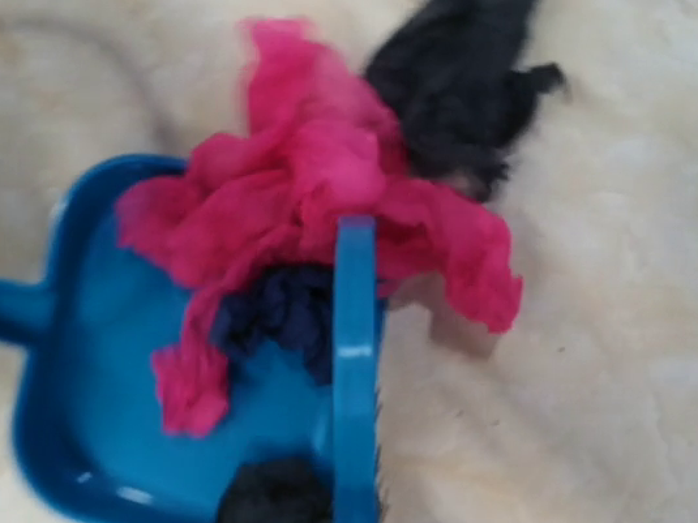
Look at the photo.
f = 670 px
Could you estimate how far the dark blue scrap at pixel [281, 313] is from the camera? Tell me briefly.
Depth: 19.5 cm.
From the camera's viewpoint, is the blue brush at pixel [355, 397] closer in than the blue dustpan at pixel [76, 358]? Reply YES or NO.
YES
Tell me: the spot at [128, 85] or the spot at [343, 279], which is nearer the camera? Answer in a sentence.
The spot at [343, 279] is nearer the lens.
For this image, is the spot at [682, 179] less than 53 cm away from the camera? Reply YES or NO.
YES
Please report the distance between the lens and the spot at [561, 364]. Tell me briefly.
Close to 22.2 cm.
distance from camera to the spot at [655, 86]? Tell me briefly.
About 23.9 cm from the camera.
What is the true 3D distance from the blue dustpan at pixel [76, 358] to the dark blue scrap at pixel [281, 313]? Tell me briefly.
roughly 7.3 cm
